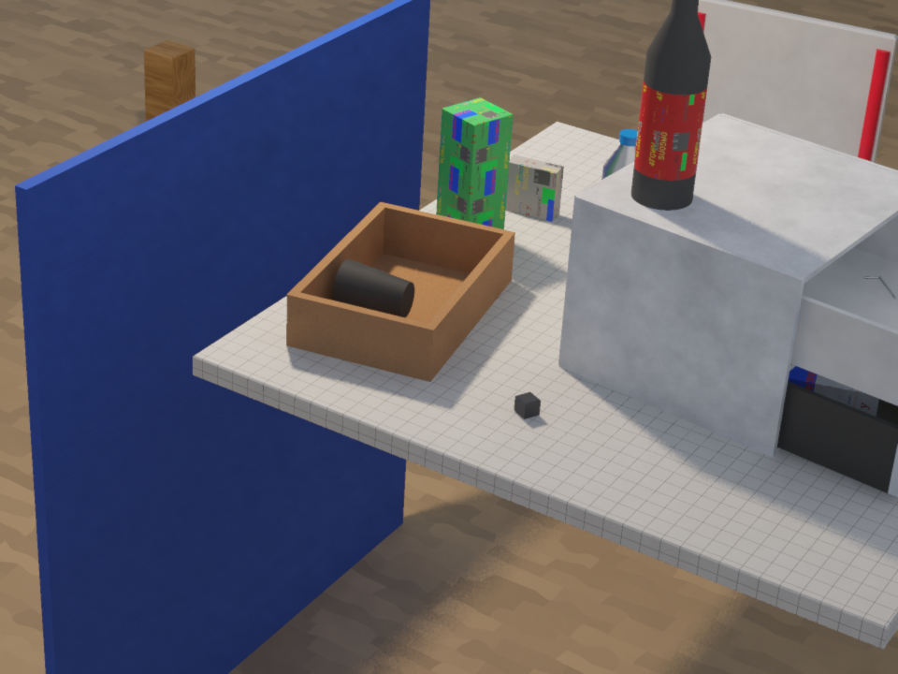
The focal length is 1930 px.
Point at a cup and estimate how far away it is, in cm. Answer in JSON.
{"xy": [372, 289], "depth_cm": 251.0}
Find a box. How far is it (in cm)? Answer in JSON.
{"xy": [534, 188], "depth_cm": 282.1}
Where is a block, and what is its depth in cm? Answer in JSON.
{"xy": [527, 405], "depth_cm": 235.0}
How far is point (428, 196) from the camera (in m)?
4.997
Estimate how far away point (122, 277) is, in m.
2.709
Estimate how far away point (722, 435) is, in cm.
235.2
